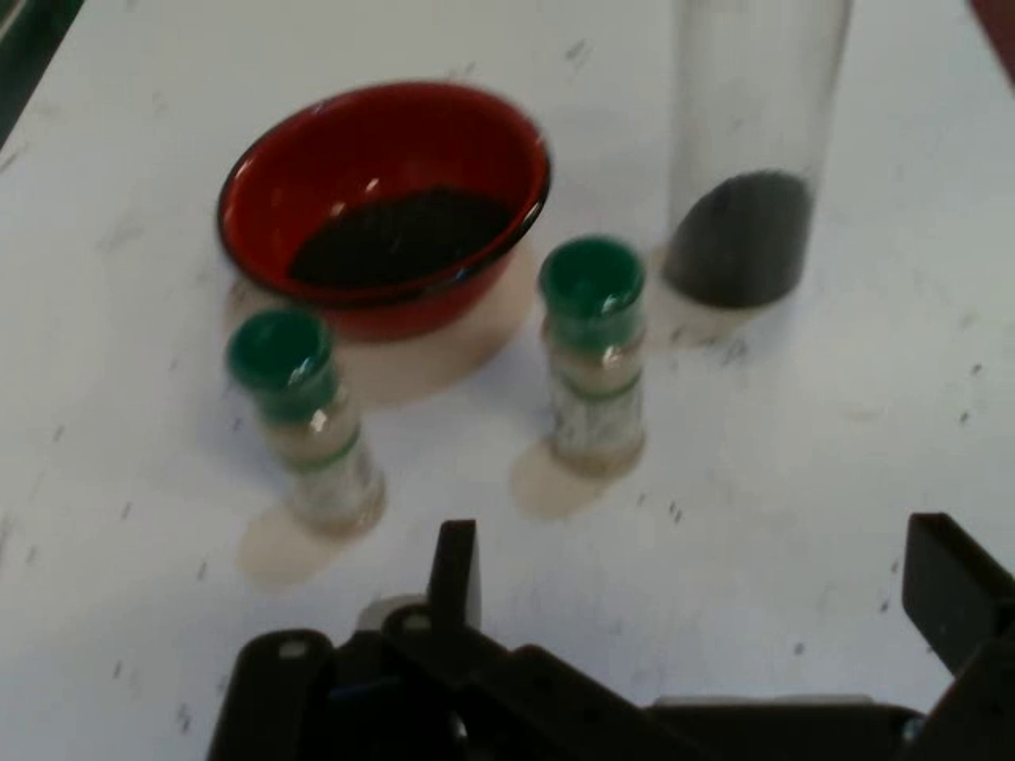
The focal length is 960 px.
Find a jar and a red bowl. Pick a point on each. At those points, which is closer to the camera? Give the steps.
Jar: pixel (279, 360), depth ~ 31.3 cm
Red bowl: pixel (386, 141), depth ~ 50.7 cm
Depths: 31.3 < 50.7
Answer: jar
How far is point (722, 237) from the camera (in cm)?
41.9
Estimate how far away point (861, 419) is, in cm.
39.4
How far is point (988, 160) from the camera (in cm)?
48.5
